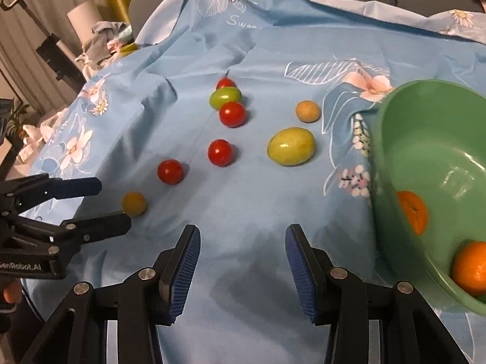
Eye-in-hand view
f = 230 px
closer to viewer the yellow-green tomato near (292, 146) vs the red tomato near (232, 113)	The yellow-green tomato.
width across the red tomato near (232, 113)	3.1 centimeters.
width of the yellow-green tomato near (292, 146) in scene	4.6 centimeters.
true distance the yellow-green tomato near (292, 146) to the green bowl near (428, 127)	14.6 centimeters.
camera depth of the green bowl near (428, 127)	17.6 centimeters.
